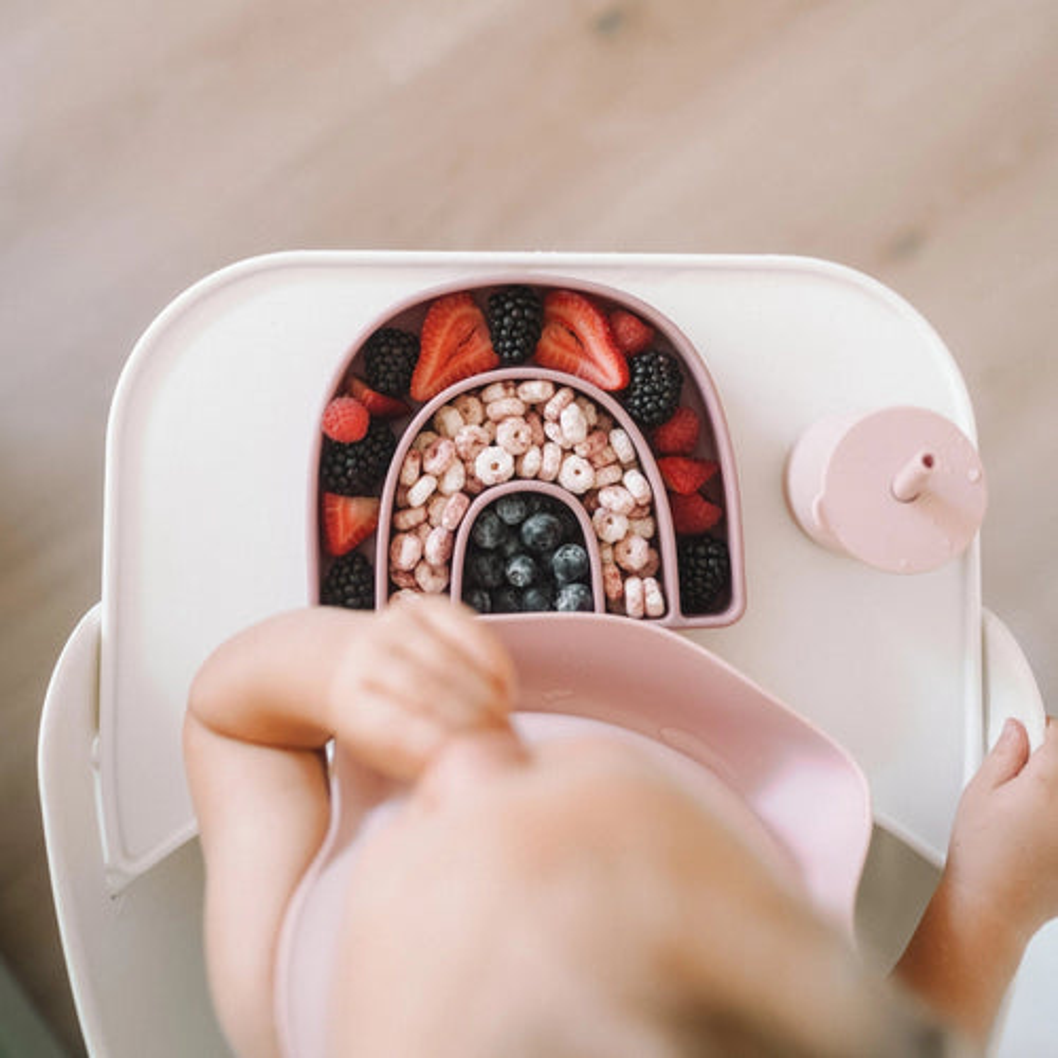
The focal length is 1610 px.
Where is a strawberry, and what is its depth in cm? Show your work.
Position in the image: (451, 345)
Opposite edges: (426, 398), (472, 299)
Apparent span = sqrt((472 - 426)**2 + (398 - 299)**2) = 109 px
Actual span ~ 5.2 cm
Distance = focal length * actual span / apparent span = 1610 * 5.2 / 109 = 76.8 cm
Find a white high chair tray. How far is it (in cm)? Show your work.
Position in the image: (263, 506)
Opposite edges: (111, 487), (974, 544)
Apparent span = sqrt((974 - 111)**2 + (544 - 487)**2) = 865 px
Actual span ~ 42.3 cm
Distance = focal length * actual span / apparent span = 1610 * 42.3 / 865 = 78.7 cm
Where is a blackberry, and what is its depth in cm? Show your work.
Position in the image: (515, 322)
Opposite edges: (513, 362), (515, 286)
Apparent span = sqrt((515 - 513)**2 + (362 - 286)**2) = 76 px
Actual span ~ 3.6 cm
Distance = focal length * actual span / apparent span = 1610 * 3.6 / 76 = 76.3 cm
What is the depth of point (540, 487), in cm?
76.1
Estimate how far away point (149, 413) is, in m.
0.776
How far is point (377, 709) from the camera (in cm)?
55.9
